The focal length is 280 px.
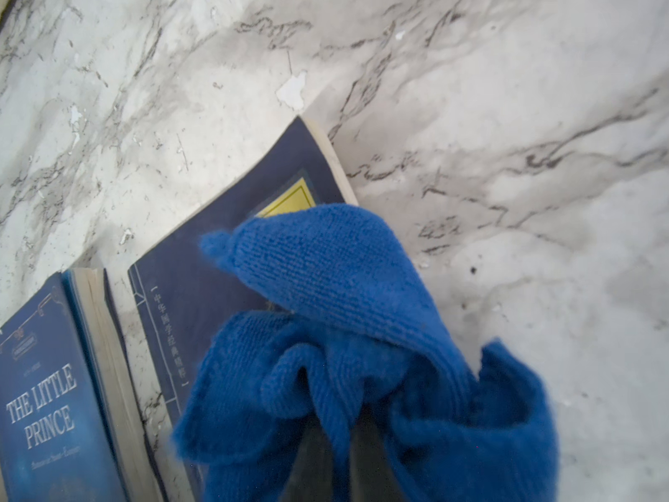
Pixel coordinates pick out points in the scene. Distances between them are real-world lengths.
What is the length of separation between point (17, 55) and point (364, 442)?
13.34 inches

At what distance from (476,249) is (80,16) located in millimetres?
272

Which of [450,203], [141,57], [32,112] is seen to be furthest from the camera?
[32,112]

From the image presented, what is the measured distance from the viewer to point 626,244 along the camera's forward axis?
8.3 cm

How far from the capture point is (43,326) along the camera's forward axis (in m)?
0.162

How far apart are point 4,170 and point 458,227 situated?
1.081ft

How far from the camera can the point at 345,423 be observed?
68 millimetres

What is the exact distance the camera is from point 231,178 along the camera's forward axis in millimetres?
136

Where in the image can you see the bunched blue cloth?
[341,283]

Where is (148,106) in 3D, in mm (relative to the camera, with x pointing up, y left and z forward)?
(76, 106, 157)

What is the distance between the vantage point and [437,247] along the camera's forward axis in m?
0.102

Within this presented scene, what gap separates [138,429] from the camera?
0.155m

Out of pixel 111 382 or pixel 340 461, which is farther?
pixel 111 382

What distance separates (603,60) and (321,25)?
99 mm

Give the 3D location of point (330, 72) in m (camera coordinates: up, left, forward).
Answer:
(0.069, 0.002, 0.117)

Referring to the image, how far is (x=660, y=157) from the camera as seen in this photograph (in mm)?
80

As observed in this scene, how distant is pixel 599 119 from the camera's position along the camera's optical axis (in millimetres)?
85

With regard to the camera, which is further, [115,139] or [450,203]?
[115,139]
